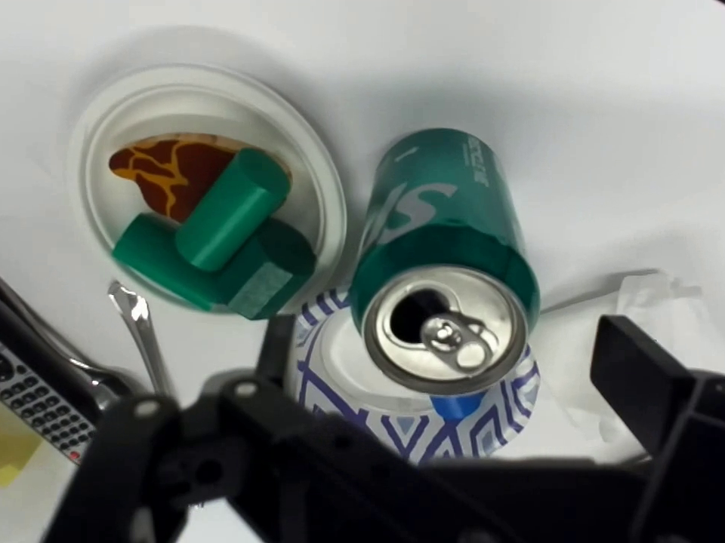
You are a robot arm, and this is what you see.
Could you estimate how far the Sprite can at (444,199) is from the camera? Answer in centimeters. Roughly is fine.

20 cm.

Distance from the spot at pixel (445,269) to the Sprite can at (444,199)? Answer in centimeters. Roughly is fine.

4 cm.

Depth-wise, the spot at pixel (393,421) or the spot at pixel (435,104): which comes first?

The spot at pixel (435,104).

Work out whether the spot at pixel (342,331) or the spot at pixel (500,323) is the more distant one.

The spot at pixel (342,331).

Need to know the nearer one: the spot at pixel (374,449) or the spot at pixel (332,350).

The spot at pixel (374,449).

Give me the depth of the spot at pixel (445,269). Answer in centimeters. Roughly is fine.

17 cm.

